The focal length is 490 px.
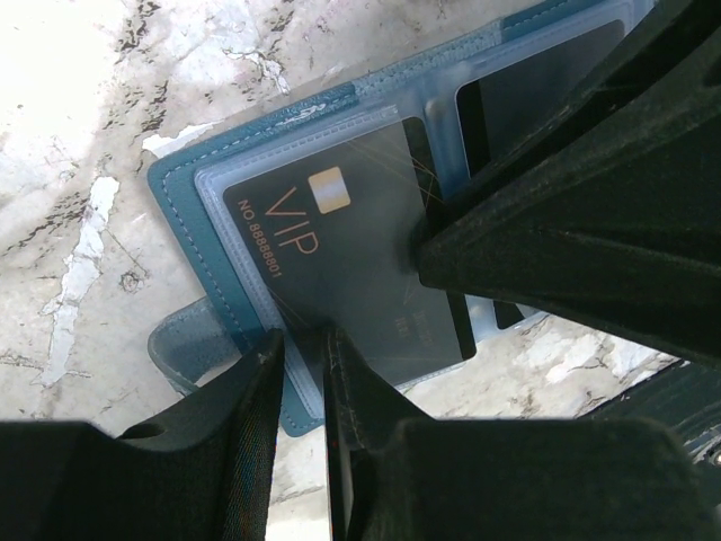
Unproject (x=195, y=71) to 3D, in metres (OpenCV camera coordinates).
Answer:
(-0.041, -0.050, 0.119)

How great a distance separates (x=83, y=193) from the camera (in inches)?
4.70

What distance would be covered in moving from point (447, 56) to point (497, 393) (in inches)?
5.12

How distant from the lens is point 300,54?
12.7 centimetres

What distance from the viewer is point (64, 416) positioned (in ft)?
0.454

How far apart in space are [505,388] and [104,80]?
17.6cm

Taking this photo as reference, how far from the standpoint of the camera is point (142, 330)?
138 millimetres

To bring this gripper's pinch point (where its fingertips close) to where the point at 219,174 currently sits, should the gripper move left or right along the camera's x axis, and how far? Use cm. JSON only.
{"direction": "left", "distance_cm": 1.9}

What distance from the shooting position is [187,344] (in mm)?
142

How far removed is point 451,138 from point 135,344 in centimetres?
10.9

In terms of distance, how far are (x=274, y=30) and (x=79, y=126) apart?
54 millimetres

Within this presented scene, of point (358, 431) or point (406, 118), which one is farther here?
point (406, 118)

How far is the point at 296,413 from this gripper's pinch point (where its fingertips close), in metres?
0.032

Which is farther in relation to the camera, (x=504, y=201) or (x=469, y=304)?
(x=469, y=304)

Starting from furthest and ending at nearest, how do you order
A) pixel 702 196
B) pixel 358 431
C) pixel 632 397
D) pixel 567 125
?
pixel 632 397
pixel 567 125
pixel 702 196
pixel 358 431

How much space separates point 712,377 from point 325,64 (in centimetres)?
24.5

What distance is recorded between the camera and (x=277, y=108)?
0.130 meters

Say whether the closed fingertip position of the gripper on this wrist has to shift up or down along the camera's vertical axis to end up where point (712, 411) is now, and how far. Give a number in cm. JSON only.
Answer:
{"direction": "down", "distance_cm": 5.3}

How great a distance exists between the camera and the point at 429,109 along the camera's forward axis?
137mm

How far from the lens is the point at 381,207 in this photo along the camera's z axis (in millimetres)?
139

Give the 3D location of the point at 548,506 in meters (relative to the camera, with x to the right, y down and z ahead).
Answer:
(0.012, 0.015, 0.031)

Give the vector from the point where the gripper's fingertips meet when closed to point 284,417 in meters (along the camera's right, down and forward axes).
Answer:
(-0.008, 0.029, 0.015)

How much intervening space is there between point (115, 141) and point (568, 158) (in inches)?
4.11

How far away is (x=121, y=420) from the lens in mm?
146

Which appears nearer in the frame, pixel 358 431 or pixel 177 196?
pixel 358 431

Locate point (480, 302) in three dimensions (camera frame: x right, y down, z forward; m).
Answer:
(0.039, 0.011, 0.164)

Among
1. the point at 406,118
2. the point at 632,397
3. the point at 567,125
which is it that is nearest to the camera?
the point at 567,125
